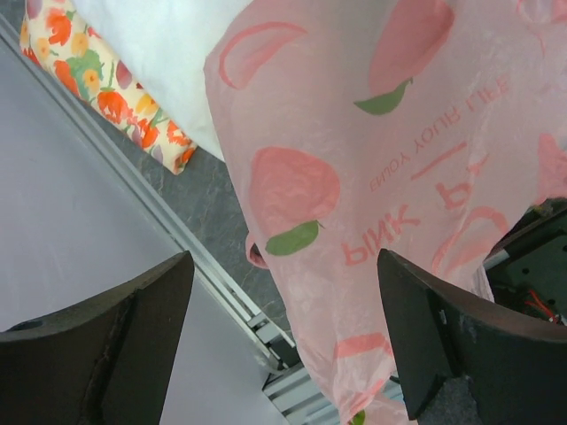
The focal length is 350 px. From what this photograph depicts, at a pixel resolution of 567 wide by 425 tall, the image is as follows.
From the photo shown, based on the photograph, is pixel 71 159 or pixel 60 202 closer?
pixel 60 202

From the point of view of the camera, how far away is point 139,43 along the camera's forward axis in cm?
35.5

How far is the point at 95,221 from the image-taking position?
1.501 feet

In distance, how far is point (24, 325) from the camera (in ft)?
0.235

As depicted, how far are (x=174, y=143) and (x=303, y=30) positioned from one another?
22.3cm

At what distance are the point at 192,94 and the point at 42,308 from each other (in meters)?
0.267

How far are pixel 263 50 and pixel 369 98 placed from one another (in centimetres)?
7.8

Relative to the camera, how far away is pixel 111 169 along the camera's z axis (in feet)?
1.669

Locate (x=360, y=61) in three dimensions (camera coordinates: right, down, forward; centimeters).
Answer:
(4.6, -9.7, 22.1)

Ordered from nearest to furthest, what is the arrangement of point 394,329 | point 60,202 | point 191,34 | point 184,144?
point 394,329, point 191,34, point 184,144, point 60,202

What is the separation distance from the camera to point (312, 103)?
22.2 cm

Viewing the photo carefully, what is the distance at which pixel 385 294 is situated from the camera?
0.138 metres

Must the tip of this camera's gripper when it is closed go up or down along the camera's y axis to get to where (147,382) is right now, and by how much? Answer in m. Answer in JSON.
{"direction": "down", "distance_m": 0.031}

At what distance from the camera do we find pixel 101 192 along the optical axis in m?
0.496

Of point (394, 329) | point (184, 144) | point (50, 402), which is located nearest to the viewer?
point (50, 402)

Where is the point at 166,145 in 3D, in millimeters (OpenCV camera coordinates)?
(-140, -79, 400)

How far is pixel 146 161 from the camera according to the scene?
0.449m

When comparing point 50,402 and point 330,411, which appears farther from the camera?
point 330,411

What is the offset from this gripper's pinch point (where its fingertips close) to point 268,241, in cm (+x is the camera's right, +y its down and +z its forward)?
(-1.1, -0.1, 6.9)

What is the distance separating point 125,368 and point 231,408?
0.408 meters

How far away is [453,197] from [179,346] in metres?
0.374

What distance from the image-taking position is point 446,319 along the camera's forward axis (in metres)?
0.085

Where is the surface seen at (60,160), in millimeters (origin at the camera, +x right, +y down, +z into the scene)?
(-315, -74, 476)

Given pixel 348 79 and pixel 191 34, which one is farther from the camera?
pixel 191 34

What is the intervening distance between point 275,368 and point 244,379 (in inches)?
1.97

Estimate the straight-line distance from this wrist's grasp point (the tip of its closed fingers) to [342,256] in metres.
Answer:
0.072

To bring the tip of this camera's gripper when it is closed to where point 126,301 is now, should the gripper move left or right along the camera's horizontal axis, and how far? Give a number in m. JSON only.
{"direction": "left", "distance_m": 0.040}
